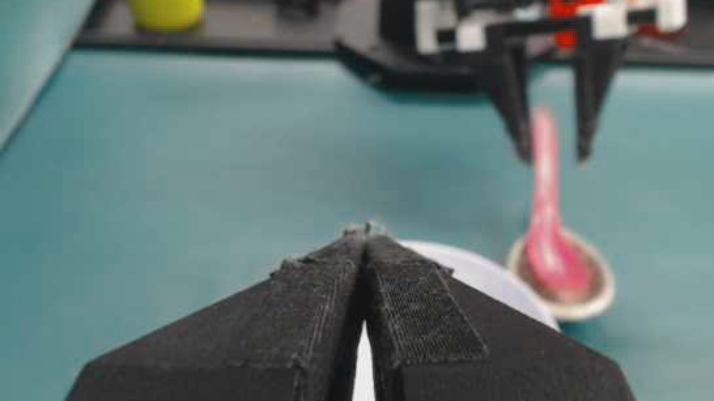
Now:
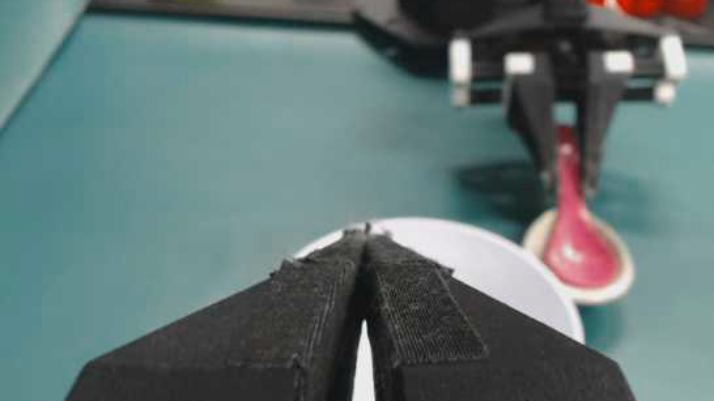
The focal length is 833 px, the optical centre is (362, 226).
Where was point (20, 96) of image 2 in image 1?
[8, 131]
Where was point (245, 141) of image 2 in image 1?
[230, 170]
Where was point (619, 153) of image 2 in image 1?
[598, 172]
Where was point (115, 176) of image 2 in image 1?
[102, 208]
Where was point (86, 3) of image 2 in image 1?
[73, 38]
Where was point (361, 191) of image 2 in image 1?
[345, 216]
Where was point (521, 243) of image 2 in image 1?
[501, 263]
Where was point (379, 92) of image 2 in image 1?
[362, 118]
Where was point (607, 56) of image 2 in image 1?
moved
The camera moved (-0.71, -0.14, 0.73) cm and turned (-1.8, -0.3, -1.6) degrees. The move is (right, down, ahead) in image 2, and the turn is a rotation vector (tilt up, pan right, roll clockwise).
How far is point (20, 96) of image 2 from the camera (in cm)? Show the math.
Match in image 1: (8, 131)
Lens distortion: small
With the camera's turn undone = (8, 131) rotated by (1.8, 0.3, 1.6) degrees = (15, 95)
Shift in x = 15 - 20 = -5 px, too small to triangulate
Estimated depth ≈ 57.3 cm
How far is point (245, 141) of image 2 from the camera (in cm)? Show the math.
Match in image 1: (230, 170)
Lens distortion: small
With the camera's turn undone = (230, 170) rotated by (1.8, 0.3, 1.6) degrees = (236, 140)
Shift in x = 236 - 245 = -9 px, too small to triangulate
Estimated depth ≈ 54.4 cm
